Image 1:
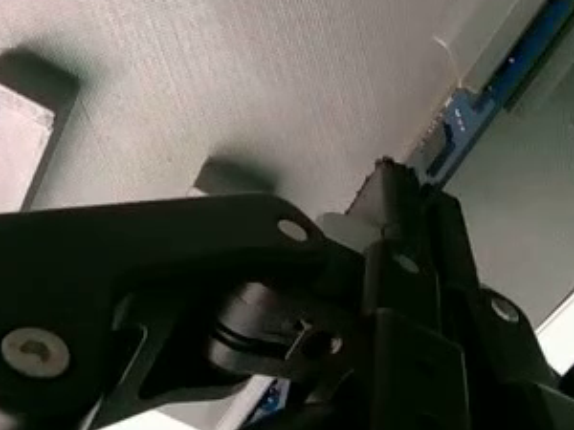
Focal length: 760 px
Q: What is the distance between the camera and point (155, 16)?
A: about 158 mm
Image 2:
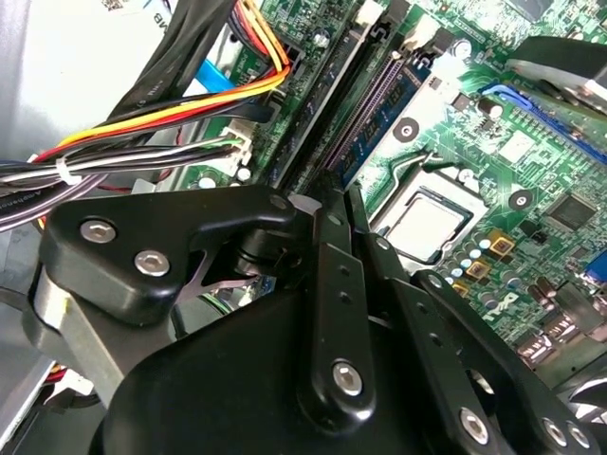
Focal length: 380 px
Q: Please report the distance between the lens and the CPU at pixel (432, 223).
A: about 194 mm
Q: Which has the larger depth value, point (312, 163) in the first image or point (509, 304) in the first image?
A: point (312, 163) in the first image
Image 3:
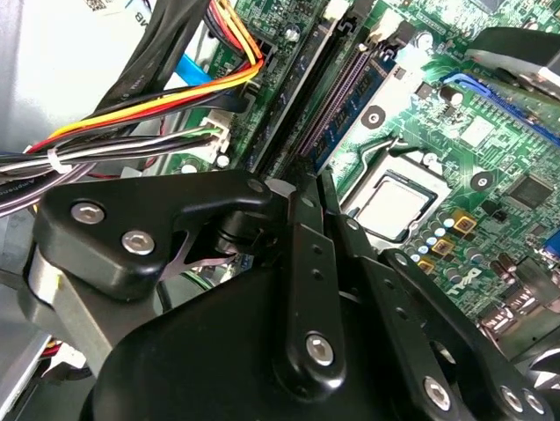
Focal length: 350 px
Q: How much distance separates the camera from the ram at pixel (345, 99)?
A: about 164 mm
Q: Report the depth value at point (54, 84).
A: about 179 mm
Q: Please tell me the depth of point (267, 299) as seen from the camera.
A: about 82 mm
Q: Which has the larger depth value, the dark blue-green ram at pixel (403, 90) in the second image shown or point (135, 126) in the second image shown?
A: the dark blue-green ram at pixel (403, 90) in the second image shown
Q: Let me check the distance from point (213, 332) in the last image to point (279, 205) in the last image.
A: about 66 mm
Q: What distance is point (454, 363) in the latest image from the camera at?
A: about 98 mm
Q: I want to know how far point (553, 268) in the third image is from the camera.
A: about 219 mm
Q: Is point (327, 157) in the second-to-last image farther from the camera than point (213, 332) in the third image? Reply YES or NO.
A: YES
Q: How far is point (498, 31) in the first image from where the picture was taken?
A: about 129 mm
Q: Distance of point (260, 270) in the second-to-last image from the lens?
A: about 115 mm
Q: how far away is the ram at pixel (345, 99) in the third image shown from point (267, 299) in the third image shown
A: about 115 mm
